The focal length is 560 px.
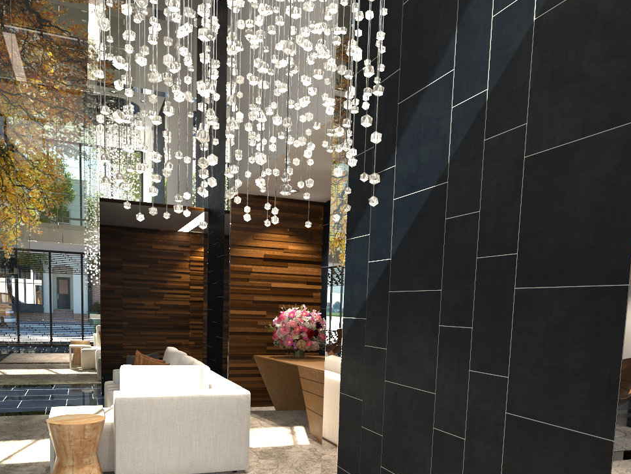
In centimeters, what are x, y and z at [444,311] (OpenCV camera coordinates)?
(68, 39, 296)

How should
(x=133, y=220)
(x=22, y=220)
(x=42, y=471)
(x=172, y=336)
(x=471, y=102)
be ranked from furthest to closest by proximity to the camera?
1. (x=172, y=336)
2. (x=133, y=220)
3. (x=22, y=220)
4. (x=42, y=471)
5. (x=471, y=102)

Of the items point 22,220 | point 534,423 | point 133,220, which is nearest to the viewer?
point 534,423

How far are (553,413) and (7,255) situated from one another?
6.59 meters

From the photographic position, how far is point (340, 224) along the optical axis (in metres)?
4.28

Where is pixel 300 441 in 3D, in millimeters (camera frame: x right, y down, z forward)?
(-153, 2034, 5400)

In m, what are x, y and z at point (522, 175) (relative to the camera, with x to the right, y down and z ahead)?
(0.90, -0.26, 2.57)

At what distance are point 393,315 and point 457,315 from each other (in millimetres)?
638

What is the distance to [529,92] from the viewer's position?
2.61 meters

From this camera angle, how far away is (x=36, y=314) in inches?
302

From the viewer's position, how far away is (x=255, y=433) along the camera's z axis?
5688 mm

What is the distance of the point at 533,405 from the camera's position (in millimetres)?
2289

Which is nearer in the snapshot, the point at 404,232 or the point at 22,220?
the point at 404,232

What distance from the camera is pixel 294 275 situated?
7.72 meters

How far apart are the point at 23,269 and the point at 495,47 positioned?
6915 mm

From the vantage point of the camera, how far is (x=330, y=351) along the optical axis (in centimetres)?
426

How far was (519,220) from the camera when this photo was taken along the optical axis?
254 cm

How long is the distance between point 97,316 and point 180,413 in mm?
4392

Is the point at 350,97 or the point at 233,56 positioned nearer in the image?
the point at 350,97

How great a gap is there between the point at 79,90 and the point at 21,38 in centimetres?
77

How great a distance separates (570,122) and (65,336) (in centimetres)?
727

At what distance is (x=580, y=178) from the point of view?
227cm

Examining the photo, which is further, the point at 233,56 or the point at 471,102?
the point at 233,56
